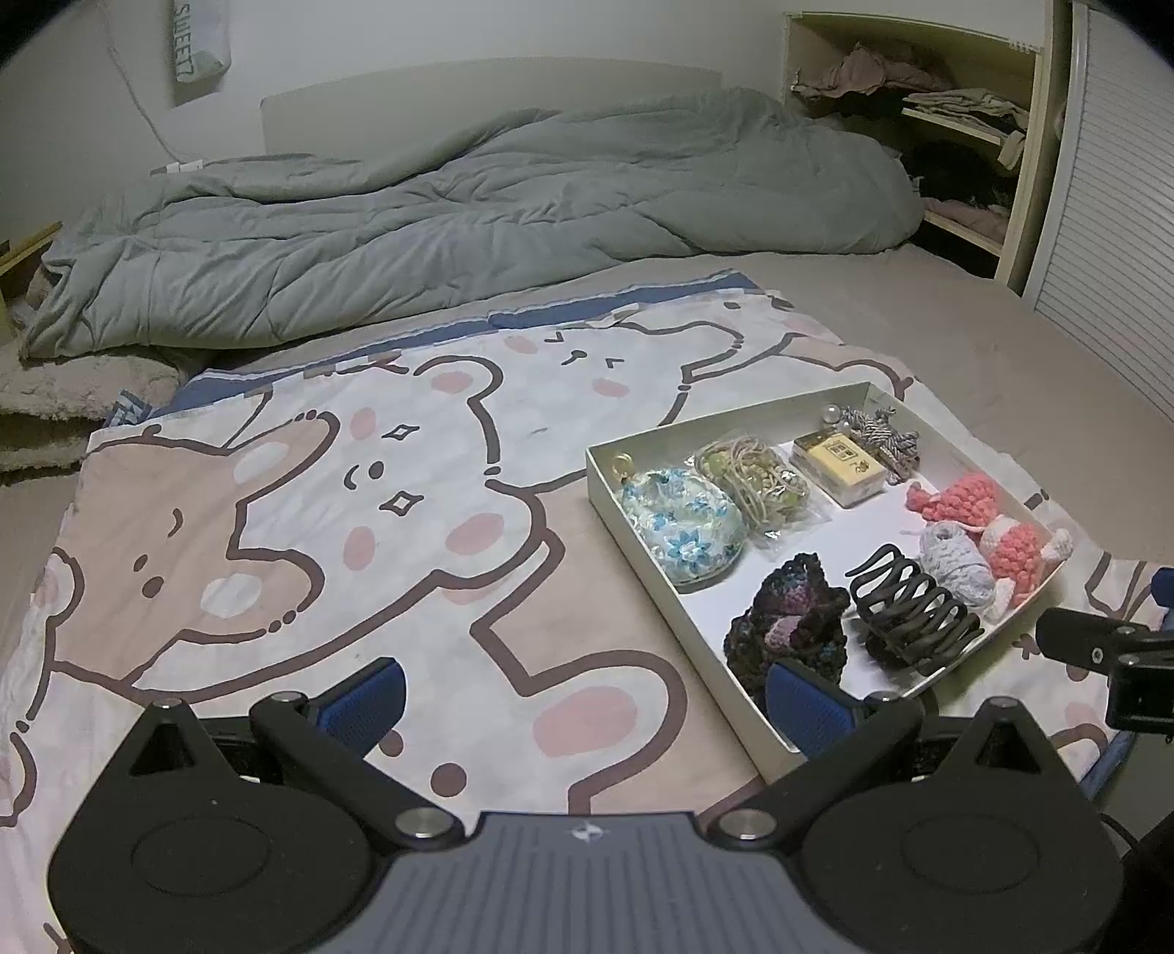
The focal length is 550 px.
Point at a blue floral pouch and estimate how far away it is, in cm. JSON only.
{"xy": [682, 525], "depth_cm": 37.7}
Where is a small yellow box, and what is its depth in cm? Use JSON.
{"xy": [844, 464], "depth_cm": 42.3}
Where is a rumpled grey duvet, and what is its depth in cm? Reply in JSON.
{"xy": [456, 213], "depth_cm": 77.3}
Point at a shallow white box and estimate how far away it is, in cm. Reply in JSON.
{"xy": [660, 587], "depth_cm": 33.8}
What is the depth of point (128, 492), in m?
0.44
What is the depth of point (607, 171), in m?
0.84
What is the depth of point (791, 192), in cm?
91.8
